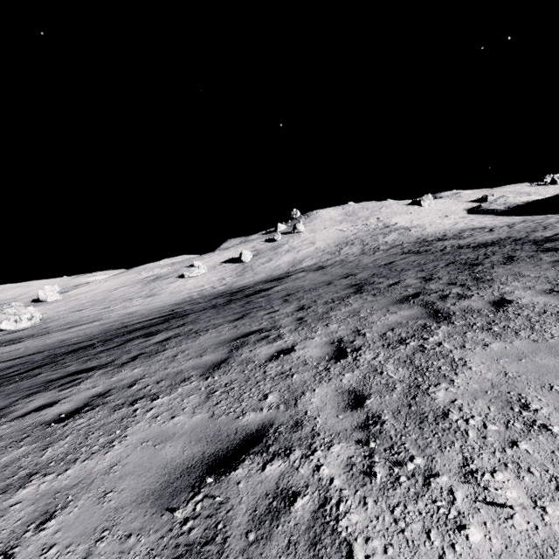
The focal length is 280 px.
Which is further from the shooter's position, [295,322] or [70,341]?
[70,341]

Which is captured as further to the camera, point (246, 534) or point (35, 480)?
point (35, 480)

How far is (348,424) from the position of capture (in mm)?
2670

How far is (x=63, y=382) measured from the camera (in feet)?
19.4

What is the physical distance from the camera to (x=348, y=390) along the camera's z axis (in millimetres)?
3266

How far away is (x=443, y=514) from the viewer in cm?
172

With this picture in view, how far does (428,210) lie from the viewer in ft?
214

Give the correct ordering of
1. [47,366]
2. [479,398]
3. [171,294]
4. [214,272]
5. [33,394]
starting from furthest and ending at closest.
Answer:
[214,272]
[171,294]
[47,366]
[33,394]
[479,398]

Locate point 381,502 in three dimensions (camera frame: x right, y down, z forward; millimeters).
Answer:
(679, 1488, 1864)

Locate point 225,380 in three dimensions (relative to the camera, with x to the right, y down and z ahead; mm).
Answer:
(-812, 1524, 4223)

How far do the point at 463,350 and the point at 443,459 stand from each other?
2.01m

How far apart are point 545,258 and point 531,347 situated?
647cm

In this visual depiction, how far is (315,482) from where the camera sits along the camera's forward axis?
2.11 meters

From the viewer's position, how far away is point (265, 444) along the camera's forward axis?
2.63m

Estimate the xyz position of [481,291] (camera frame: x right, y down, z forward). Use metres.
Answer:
(4.41, 0.26, 6.09)

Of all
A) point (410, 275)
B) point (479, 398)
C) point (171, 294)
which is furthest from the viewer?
point (171, 294)

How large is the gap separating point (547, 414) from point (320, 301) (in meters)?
6.81

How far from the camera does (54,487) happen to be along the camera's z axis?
259 centimetres

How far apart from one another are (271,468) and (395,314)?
14.4 feet

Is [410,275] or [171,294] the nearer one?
[410,275]

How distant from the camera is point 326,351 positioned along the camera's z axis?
15.0 ft

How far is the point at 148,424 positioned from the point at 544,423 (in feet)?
12.9

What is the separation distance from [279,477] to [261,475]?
0.16 metres
